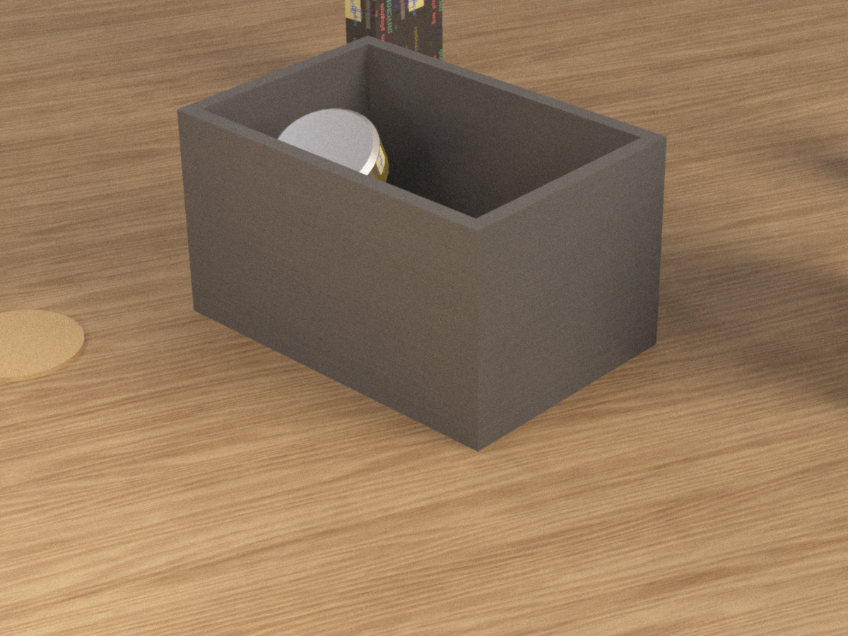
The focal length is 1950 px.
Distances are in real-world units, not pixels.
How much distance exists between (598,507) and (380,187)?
26.0 cm

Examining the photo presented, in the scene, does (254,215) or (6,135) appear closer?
(254,215)

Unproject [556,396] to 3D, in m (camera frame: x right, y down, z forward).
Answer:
(0.095, 0.056, 1.393)

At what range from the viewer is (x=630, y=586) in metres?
1.21

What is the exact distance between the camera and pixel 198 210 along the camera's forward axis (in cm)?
147.1

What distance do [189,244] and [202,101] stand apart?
0.372 ft

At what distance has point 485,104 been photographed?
1484 millimetres

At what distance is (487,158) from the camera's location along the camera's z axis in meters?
1.50

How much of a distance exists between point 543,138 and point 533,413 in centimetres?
21.6

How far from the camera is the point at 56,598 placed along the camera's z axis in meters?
1.21

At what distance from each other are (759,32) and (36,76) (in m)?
0.74

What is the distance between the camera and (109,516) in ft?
4.21

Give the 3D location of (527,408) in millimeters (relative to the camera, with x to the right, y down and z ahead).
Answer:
(73, 64, 1371)

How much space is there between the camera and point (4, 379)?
4.703 feet

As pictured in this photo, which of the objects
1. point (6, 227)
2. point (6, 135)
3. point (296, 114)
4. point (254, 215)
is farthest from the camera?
point (6, 135)

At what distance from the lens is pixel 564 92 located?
1896 mm

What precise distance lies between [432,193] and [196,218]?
201mm

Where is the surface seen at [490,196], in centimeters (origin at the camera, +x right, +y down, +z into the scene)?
(5.1, -9.5, 151.8)

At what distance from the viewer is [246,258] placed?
4.759 feet

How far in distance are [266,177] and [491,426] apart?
0.796 ft

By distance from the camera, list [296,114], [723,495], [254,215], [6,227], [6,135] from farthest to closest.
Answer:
1. [6,135]
2. [6,227]
3. [296,114]
4. [254,215]
5. [723,495]

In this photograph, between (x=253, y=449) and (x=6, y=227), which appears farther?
(x=6, y=227)
